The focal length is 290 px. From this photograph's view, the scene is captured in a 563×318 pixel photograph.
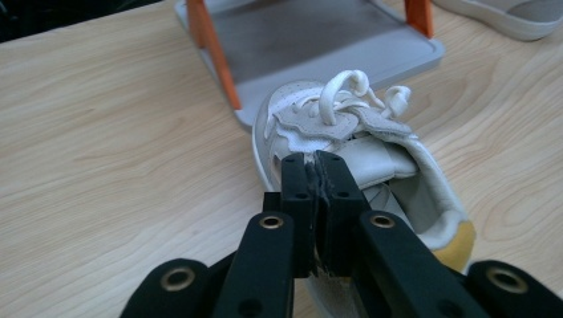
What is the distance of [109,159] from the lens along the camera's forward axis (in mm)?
252

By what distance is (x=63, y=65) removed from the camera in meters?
0.329

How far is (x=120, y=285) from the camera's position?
19.2 centimetres

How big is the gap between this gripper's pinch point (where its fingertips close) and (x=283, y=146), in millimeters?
42

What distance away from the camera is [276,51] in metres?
0.324

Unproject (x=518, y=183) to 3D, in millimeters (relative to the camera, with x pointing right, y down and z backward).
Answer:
(191, 20, -231)

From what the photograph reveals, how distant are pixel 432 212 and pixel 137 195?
0.211m

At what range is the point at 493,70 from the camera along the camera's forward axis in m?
0.311

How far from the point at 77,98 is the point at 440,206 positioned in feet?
1.115

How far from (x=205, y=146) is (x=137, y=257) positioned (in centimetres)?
10.4

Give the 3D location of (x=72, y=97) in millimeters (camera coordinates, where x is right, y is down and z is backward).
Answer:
(-219, -65, -299)

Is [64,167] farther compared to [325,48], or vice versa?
[325,48]

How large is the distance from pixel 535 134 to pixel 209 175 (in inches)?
11.56

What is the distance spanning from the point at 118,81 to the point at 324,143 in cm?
26.6

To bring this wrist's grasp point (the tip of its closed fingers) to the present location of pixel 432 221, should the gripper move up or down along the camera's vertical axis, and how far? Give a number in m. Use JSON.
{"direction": "down", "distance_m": 0.021}

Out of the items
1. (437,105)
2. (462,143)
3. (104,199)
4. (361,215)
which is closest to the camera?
(361,215)

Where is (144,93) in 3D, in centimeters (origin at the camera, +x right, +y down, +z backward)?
(-14.4, -6.9, -30.0)

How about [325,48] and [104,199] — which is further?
[325,48]

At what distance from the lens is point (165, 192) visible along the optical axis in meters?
0.232

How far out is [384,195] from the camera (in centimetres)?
15.5

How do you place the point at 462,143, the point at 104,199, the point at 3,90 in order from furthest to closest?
the point at 3,90, the point at 462,143, the point at 104,199

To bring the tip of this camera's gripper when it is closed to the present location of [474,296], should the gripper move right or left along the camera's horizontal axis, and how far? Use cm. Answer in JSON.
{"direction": "right", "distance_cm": 2.9}

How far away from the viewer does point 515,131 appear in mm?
262

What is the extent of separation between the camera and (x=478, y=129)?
0.264m

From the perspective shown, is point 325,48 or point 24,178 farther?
point 325,48

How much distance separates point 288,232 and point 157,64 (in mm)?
321

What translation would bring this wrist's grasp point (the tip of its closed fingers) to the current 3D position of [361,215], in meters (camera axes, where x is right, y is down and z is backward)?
(0.011, 0.007, 0.038)
